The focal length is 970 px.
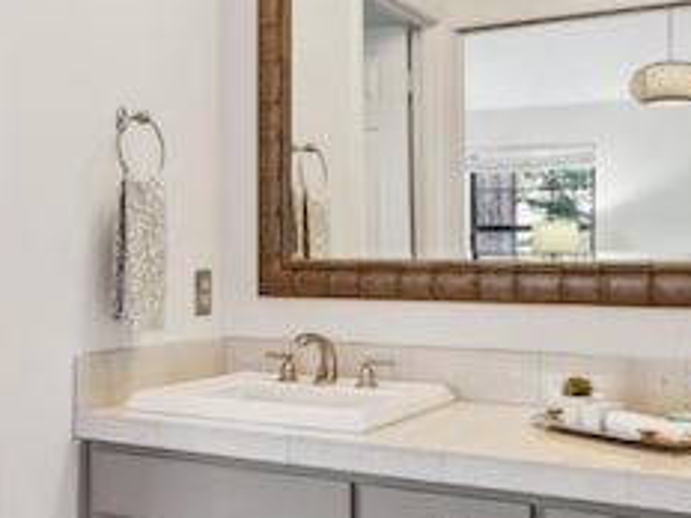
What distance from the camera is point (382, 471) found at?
1.86 m

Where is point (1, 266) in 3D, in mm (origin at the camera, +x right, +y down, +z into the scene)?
(-721, 16, 2011)

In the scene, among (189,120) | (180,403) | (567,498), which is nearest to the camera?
(567,498)

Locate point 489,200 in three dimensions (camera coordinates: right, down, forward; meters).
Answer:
(0.35, -0.14, 2.39)

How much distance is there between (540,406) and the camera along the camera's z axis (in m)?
2.29

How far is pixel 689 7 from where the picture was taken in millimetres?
2172

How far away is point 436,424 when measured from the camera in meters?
2.07

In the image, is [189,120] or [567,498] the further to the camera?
[189,120]

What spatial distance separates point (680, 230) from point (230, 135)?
4.00 feet

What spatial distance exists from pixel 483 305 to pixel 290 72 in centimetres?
82

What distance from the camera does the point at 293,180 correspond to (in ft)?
8.60

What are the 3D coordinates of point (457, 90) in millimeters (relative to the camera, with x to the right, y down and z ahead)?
(273, -415, 2425)

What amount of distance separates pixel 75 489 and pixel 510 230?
1191 millimetres

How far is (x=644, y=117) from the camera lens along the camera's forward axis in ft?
7.26

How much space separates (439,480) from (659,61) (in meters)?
1.07

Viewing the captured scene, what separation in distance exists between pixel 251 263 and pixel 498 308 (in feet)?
2.32

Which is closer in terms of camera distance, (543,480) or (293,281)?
(543,480)

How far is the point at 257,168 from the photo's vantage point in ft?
8.76

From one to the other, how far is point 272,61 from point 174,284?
66 centimetres

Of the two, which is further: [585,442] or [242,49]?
[242,49]

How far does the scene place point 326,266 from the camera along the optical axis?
2576 mm

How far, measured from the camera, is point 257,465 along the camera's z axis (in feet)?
6.57

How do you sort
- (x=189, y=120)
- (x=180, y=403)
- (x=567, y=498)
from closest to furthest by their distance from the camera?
(x=567, y=498)
(x=180, y=403)
(x=189, y=120)
